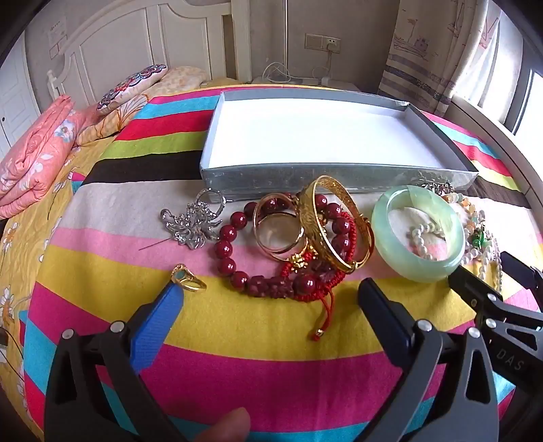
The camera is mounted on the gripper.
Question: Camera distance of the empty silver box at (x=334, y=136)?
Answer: Roughly 208 mm

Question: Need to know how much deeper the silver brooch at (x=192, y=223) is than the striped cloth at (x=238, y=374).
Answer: Roughly 46 mm

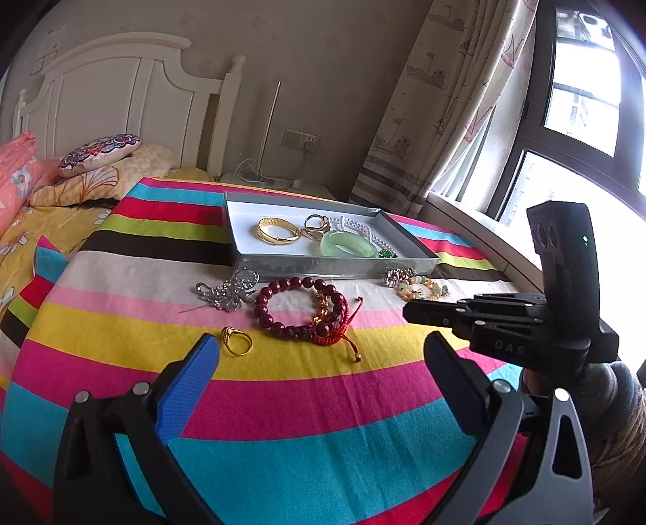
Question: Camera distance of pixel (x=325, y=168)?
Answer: Roughly 1204 mm

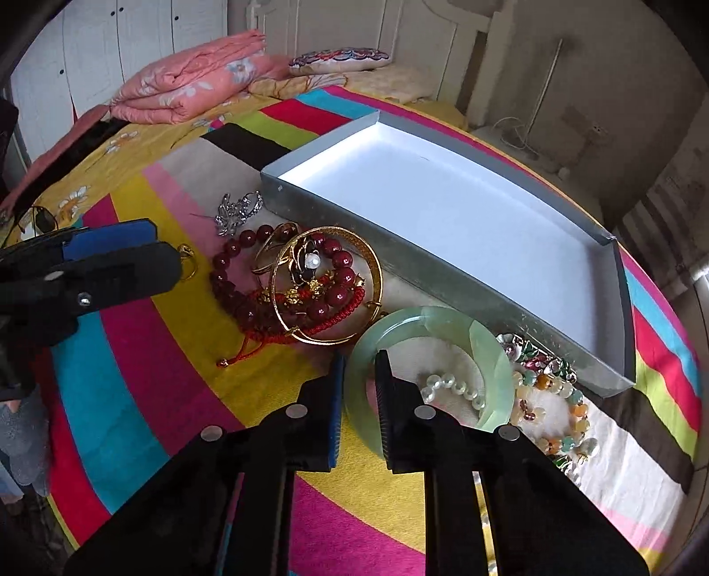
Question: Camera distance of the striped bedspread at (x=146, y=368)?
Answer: Roughly 116 mm

